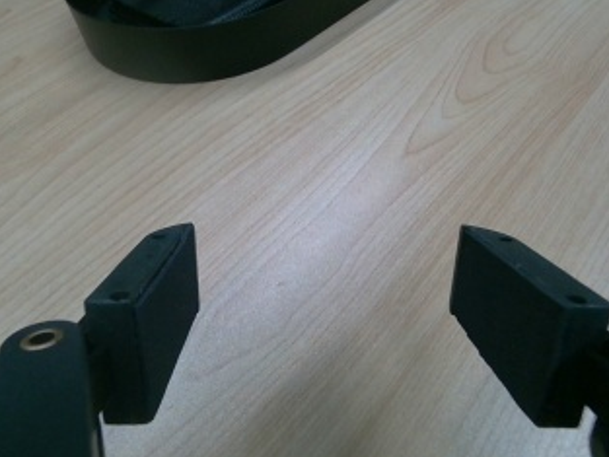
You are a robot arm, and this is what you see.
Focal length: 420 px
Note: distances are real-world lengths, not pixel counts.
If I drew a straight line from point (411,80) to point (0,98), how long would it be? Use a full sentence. The vector from point (411,80) to point (0,98) has a length of 22.1 cm.
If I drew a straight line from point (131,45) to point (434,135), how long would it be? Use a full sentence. The vector from point (131,45) to point (434,135) has a length of 15.6 cm.
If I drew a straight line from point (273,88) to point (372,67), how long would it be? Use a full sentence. The vector from point (273,88) to point (372,67) has a length of 5.5 cm.
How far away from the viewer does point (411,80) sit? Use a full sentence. The range from the camera to point (411,80) is 22.0 cm.
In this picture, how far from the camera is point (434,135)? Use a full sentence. The estimated depth of point (434,135) from the camera is 19.6 cm.
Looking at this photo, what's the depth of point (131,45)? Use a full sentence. In this image, the depth of point (131,45) is roughly 20.9 cm.
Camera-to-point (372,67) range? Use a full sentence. Looking through the camera, point (372,67) is about 22.8 cm away.
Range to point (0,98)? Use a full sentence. Judging by eye, point (0,98) is 22.3 cm from the camera.
